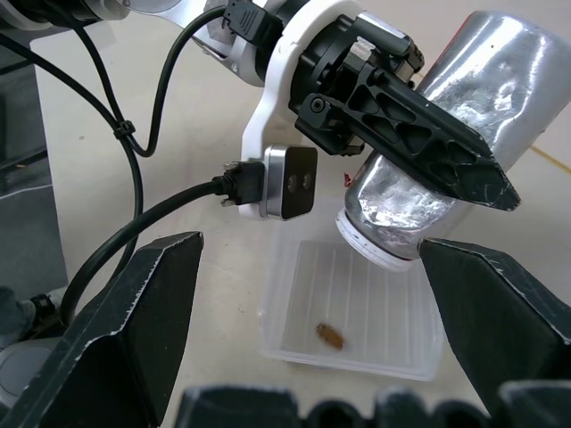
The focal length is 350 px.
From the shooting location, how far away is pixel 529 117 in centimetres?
11.6

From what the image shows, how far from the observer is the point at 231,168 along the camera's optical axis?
5.78 inches

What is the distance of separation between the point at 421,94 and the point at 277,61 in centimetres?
5.8

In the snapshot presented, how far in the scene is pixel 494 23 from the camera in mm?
121

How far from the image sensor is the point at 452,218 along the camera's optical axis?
128 millimetres

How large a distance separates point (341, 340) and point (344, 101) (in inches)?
6.24

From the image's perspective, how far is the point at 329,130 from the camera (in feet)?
0.476

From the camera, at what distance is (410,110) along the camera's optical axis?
0.123 m

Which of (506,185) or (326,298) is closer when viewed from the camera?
(506,185)

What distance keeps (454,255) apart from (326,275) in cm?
17.8

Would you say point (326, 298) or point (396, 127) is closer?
point (396, 127)

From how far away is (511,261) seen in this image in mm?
73

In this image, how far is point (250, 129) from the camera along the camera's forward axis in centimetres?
15.7

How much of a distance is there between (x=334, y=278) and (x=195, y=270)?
178 millimetres

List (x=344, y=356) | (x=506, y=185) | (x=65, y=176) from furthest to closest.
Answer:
(x=65, y=176) > (x=344, y=356) > (x=506, y=185)

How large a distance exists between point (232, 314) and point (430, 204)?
0.167m

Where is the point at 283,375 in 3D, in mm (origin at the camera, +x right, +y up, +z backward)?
(2, -102, -221)

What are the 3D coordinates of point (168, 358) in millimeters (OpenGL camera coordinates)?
(-23, -30, -72)

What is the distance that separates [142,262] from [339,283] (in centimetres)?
20.2

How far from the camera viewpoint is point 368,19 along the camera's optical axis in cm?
14.0

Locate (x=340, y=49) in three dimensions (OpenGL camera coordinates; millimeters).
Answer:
(23, 64, -136)

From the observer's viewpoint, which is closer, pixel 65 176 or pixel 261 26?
pixel 261 26

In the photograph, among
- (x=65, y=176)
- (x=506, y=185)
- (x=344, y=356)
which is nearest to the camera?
(x=506, y=185)
